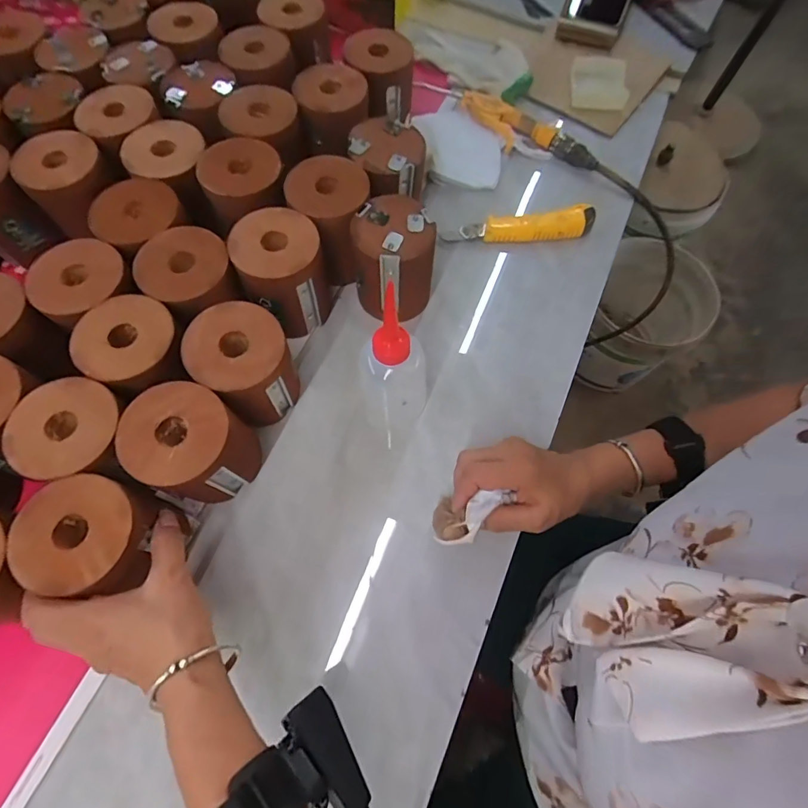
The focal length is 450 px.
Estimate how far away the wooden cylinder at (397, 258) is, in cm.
45.3
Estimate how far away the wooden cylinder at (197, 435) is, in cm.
37.5
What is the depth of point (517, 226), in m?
0.513
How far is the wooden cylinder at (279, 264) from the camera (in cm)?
44.1
